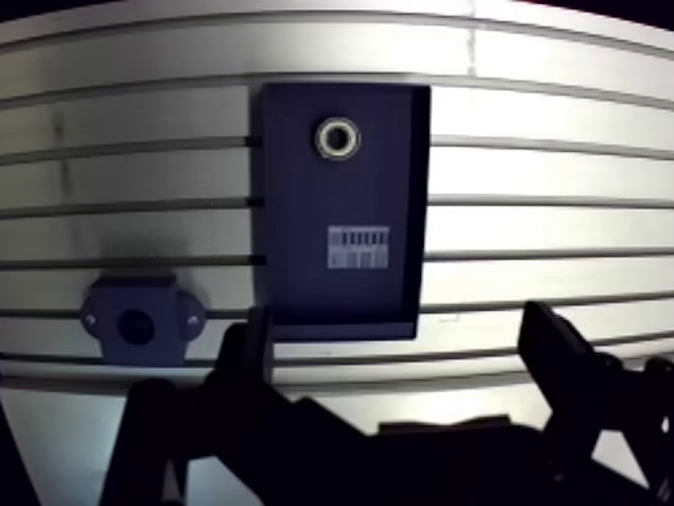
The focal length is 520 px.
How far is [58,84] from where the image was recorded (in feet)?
1.213

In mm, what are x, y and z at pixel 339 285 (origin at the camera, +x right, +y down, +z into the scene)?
(2, 28, 440)

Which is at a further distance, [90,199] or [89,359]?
[89,359]

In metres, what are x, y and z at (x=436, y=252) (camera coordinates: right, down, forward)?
(0.087, -0.001, 0.448)

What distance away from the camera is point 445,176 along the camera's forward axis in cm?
42.2

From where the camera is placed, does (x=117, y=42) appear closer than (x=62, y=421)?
Yes

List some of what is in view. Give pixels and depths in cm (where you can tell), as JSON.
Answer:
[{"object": "small metal ring bearing", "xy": [337, 136]}, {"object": "shallow dark tray", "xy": [339, 290], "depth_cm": 44.1}, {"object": "dark blue housing", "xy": [140, 323], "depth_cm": 43.4}]

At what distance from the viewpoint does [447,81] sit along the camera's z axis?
0.402 meters

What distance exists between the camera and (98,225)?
1.352 ft

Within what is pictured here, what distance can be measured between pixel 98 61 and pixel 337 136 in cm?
20.6

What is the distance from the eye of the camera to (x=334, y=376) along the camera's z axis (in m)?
0.476

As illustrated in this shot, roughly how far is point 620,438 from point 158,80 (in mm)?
620

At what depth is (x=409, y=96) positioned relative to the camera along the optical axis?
39.3 cm

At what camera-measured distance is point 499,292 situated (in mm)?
461

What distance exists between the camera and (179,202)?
16.51 inches

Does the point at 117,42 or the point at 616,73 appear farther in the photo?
the point at 616,73

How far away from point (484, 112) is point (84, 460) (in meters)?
0.526

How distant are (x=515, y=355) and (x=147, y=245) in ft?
1.193
